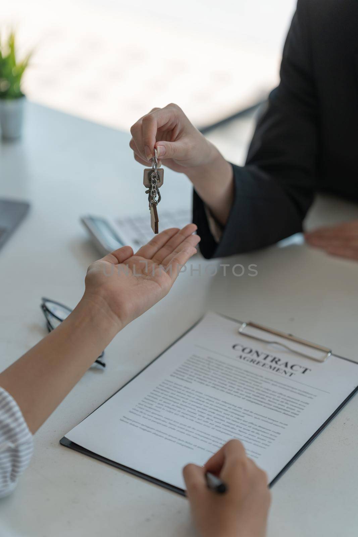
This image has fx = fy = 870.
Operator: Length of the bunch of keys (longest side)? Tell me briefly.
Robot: Approximately 4.0 inches.
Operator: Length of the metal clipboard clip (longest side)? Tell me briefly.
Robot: Approximately 4.8 inches.
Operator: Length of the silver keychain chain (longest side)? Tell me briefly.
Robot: Approximately 2.9 inches.
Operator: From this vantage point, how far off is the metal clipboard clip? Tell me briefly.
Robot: Its depth is about 44.4 inches.
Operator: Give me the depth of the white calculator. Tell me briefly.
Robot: Close to 53.7 inches.
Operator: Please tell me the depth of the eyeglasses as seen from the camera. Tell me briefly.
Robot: Estimated at 44.0 inches.
